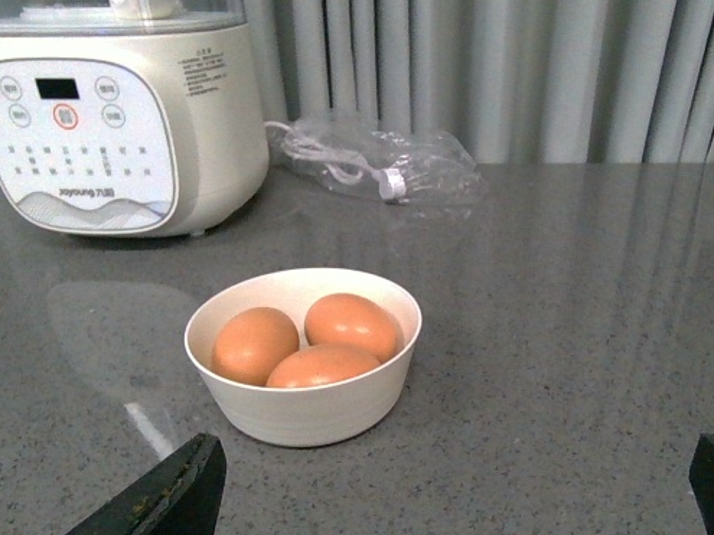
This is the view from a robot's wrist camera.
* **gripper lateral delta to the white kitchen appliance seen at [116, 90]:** Left 21 cm
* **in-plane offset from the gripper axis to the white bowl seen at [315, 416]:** Left 5 cm, down 9 cm
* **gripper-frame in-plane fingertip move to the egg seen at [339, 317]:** Left 4 cm, down 8 cm
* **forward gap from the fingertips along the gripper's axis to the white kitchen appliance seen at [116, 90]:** 36 cm
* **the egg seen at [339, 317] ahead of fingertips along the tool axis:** 19 cm
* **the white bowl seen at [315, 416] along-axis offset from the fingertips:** 12 cm
